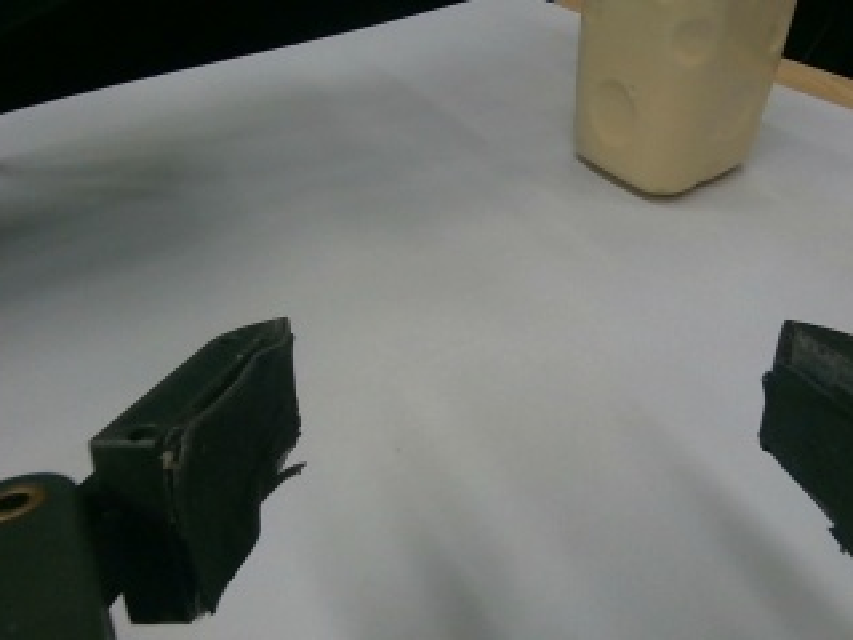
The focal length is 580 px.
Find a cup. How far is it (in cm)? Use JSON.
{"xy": [673, 86], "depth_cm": 26.4}
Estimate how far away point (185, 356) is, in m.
0.25
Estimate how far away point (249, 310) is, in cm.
26.8
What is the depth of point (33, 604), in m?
0.05
